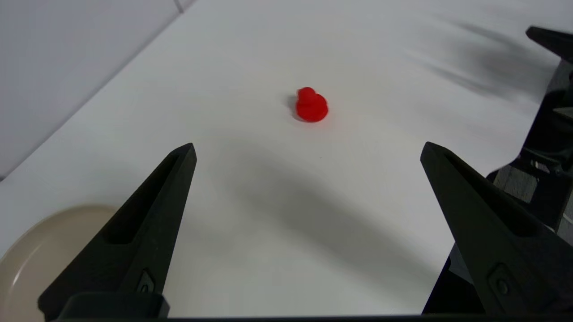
Compare the depth of the spot at (308,272) and the spot at (390,130); which is closer to the camera?
spot at (308,272)
How long would a straight line from the duck located at (310,105) to the spot at (195,188) be (cm)? Just the number.
20.0
The beige plate located at (31,255) — depth (cm)? Just the number.
37.1
Between the spot at (234,99) and the beige plate located at (31,255), how far is it (cm)? Just the number.
34.5
How far do you reckon the spot at (241,31) is from the spot at (308,272) (cm)? Just the number.
42.8
What's the as-the-crow-flies distance from the spot at (241,111) to the spot at (391,104) (cm)? Just the number.
23.0
